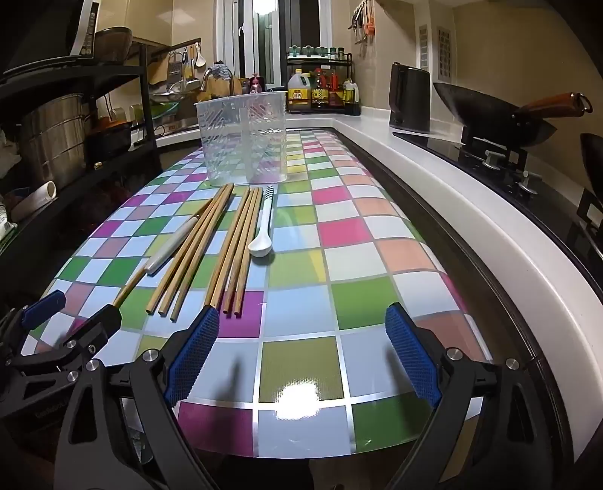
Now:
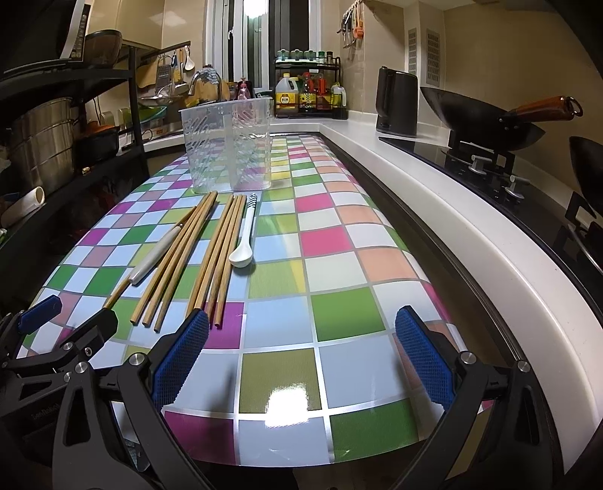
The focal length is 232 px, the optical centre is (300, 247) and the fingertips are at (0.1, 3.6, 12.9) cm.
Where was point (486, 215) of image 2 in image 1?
[501, 209]
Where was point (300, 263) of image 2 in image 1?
[319, 253]
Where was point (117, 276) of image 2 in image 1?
[132, 266]
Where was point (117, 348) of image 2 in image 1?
[131, 338]
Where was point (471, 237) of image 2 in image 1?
[486, 229]
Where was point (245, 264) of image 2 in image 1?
[264, 254]
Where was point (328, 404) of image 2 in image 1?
[350, 392]
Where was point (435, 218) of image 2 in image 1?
[450, 211]
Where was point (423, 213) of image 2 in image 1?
[438, 207]
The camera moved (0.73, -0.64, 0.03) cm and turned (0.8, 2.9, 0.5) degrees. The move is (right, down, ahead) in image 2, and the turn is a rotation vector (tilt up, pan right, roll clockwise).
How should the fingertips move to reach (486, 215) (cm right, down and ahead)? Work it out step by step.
Match in image 1: (501, 209)
Lens distortion: too large to triangulate
Depth by eye ≈ 19.4 cm
Right of the camera ≈ 20.6 cm
Down from the camera ≈ -3.5 cm
Offset = (right, down, depth) - fingertips = (20.6, -3.5, 19.4) - (0.1, 3.6, 12.9) = (20.5, -7.1, 6.5) cm
Is that point where the fingertips would close? no
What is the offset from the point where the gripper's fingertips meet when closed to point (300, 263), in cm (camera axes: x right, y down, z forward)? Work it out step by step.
Match in image 1: (319, 253)
Lens distortion: small
Corrected for the turn = (319, 253) rotated by (-0.8, -2.9, -0.5) degrees = (307, 256)
Disparity in x = 307 - 300 = 7 px, too small to triangulate
Depth by eye ≈ 21.5 cm
Right of the camera = (x - centre x) * depth / focal length = (300 - 300) * 21.5 / 232 = 0.0 cm
Down from the camera = (y - centre y) * depth / focal length = (263 - 247) * 21.5 / 232 = 1.5 cm
Offset = (right, down, depth) - fingertips = (0.0, 1.5, 21.5) - (0.1, 3.6, 12.9) = (-0.1, -2.1, 8.6) cm
Is that point where the fingertips would close? no
